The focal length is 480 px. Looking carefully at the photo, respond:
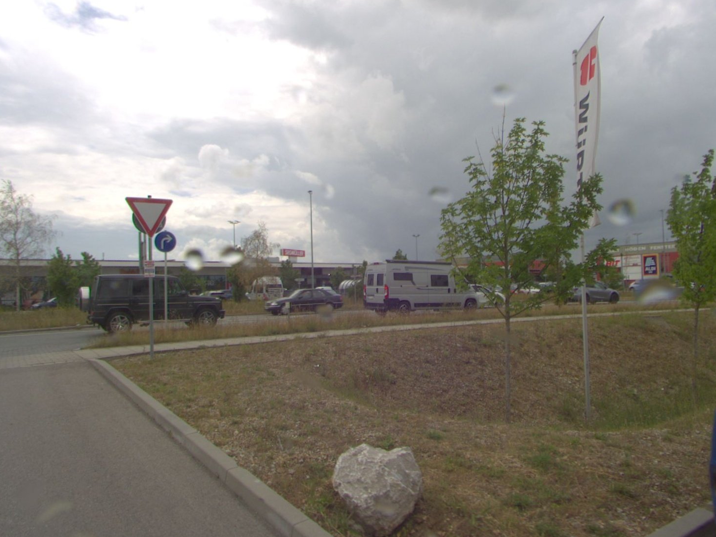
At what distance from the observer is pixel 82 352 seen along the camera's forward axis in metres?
10.5

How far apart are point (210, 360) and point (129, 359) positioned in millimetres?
1650

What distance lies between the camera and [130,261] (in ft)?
237

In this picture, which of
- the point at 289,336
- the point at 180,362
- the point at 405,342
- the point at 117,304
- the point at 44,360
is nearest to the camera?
the point at 180,362

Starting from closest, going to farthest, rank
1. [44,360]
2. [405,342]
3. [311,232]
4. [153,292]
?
[44,360]
[405,342]
[153,292]
[311,232]

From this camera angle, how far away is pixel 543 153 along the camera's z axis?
7.67 m

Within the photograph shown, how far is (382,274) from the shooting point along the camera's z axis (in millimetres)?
21479

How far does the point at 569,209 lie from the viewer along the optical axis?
8.10 m

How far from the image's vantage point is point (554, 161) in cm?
794

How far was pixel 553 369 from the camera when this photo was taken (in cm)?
1239

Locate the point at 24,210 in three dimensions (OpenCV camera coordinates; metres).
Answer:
(-20.74, -3.47, 30.15)

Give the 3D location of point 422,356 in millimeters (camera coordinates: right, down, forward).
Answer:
(1482, 1938, 10995)

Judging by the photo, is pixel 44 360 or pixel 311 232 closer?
pixel 44 360

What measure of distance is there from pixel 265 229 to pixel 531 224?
30384 millimetres

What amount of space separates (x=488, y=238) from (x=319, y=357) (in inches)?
158

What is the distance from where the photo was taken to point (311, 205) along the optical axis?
1813 inches

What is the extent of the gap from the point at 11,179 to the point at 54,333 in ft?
61.4

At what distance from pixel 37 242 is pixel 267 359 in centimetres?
2720

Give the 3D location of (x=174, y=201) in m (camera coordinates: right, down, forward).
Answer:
(-3.51, -1.24, 9.27)

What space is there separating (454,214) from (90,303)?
12432 millimetres

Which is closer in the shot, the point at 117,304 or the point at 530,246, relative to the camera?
the point at 530,246

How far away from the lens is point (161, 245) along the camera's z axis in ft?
45.9

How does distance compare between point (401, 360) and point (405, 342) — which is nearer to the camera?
point (401, 360)
